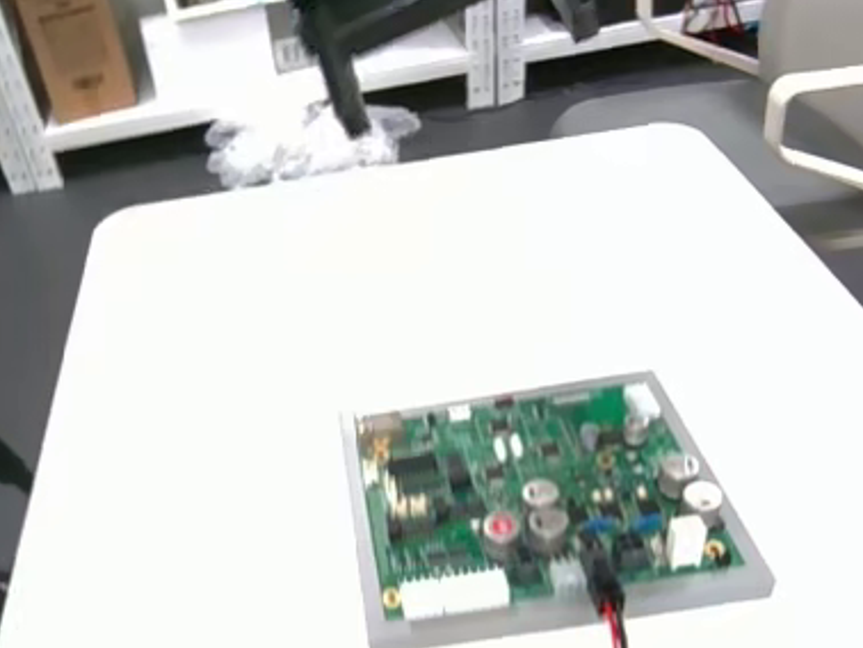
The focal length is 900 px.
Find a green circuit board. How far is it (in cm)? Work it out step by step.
Pixel: (542, 489)
Edges: (368, 520), (705, 472)
Apparent size = √((705 - 368)² + (520 - 472)²) = 340 px
Actual size ≈ 18.7 cm
Distance from the camera = focal length × actual size / apparent size = 900 × 18.7 / 340 = 49.5 cm
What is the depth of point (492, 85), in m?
2.664
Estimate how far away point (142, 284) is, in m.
1.022
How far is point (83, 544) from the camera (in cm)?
72.3
